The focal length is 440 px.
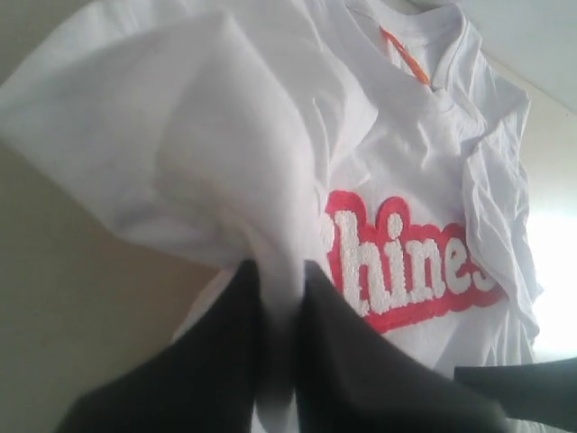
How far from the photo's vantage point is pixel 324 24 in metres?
0.263

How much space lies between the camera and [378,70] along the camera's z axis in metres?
0.284

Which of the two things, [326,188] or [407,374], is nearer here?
[407,374]

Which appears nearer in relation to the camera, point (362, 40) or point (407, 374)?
point (407, 374)

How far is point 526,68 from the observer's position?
511 millimetres

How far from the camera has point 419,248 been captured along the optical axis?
0.312 meters

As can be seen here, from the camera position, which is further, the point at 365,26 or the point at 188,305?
the point at 365,26

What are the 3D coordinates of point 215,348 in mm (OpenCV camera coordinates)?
(-13, 27, 79)

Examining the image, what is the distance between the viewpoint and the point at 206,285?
19.0 cm

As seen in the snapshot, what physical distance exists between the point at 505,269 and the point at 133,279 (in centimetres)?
30.5

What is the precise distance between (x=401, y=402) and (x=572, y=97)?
2.260ft

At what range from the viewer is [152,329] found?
172mm

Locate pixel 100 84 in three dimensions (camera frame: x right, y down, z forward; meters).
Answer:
(-0.067, -0.041, 0.162)

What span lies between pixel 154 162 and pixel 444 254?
0.246 meters

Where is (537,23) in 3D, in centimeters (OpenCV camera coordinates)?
(23.5, -16.2, 42.0)

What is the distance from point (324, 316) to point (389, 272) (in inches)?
7.97

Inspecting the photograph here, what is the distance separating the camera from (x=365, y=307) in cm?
26.2

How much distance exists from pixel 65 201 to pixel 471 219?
0.301m

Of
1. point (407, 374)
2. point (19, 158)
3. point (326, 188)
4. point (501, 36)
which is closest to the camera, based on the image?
point (407, 374)

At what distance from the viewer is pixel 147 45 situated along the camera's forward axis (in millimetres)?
176

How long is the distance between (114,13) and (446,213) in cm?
27.0

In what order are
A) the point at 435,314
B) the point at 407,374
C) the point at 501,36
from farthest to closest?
the point at 501,36 → the point at 435,314 → the point at 407,374

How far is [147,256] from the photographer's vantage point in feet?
0.575
